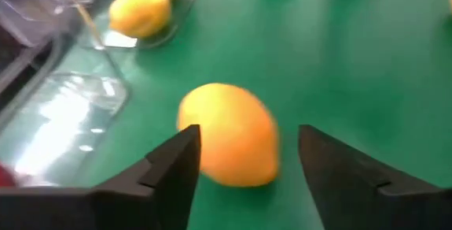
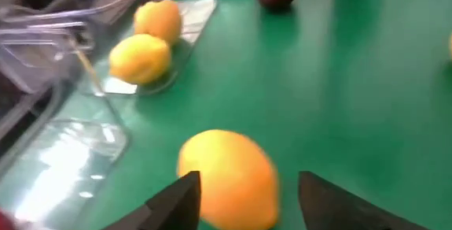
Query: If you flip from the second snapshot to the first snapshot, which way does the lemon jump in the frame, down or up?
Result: up
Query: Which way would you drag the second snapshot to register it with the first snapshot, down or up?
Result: up
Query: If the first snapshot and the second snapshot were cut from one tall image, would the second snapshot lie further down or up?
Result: up
